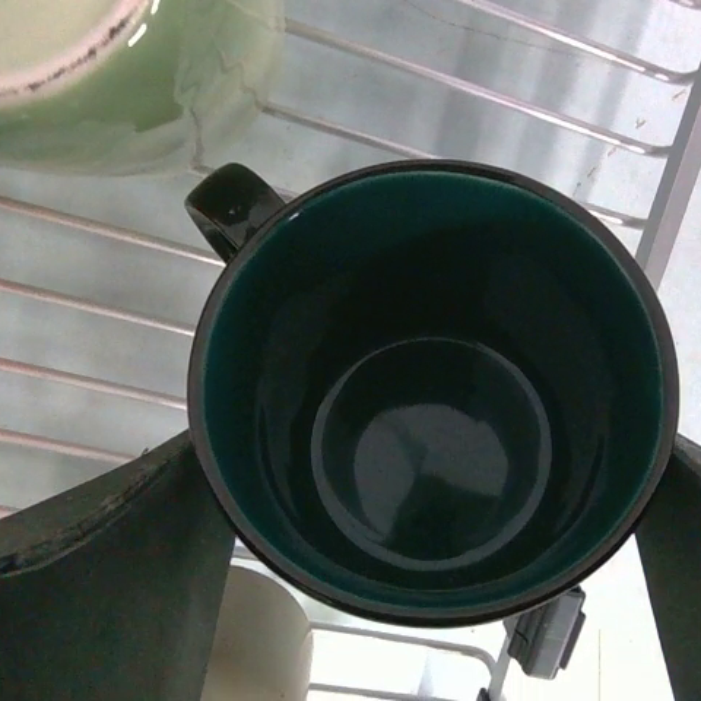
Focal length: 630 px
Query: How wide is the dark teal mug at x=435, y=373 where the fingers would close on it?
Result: 8.4 cm.
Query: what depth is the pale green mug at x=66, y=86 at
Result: 9.6 cm.
